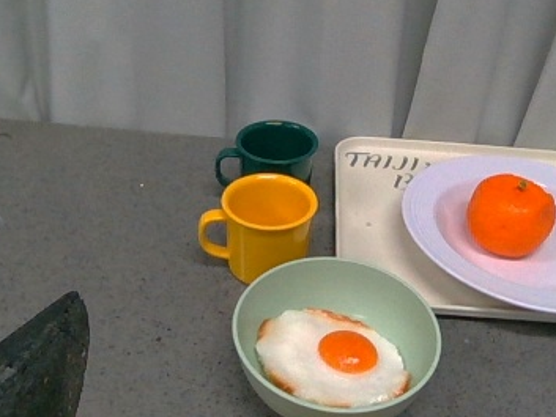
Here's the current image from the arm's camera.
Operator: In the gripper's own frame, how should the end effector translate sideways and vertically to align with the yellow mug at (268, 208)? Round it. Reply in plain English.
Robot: It's 0.03 m left and 0.21 m down.
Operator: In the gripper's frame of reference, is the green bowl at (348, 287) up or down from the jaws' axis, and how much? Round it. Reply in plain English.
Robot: It's 0.22 m down.
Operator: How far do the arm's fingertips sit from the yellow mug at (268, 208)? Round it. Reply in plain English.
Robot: It measures 0.44 m.
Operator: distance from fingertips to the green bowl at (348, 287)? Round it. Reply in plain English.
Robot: 0.37 m.
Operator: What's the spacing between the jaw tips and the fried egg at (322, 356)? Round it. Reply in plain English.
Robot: I estimate 0.34 m.
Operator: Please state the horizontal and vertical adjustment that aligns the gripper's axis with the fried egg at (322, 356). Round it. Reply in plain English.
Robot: It's 0.01 m right and 0.24 m down.
